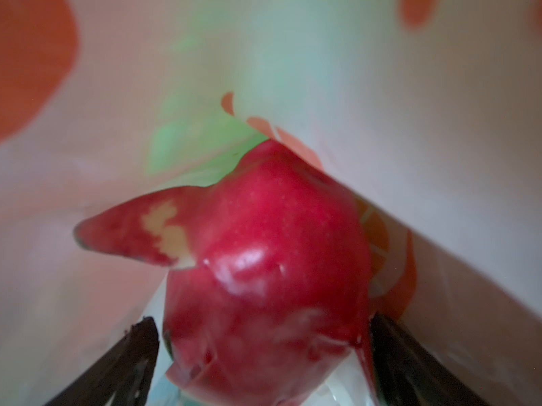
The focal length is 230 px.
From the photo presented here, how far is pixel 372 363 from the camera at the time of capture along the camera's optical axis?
9.2cm

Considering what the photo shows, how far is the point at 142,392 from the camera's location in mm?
82

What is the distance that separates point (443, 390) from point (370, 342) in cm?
3.2

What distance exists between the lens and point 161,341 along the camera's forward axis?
9.5cm

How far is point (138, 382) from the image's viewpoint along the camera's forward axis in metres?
0.08

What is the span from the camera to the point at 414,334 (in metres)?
0.09

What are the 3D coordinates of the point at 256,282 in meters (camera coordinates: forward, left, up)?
(0.079, 0.005, -0.025)

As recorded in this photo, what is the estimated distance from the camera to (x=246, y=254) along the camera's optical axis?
0.260ft

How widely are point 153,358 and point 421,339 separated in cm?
10.3

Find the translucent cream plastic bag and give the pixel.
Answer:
(458,140)

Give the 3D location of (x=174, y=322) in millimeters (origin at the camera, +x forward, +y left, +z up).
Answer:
(87, 37, -42)

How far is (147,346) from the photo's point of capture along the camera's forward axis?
0.09 metres

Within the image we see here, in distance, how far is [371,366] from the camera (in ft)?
0.30
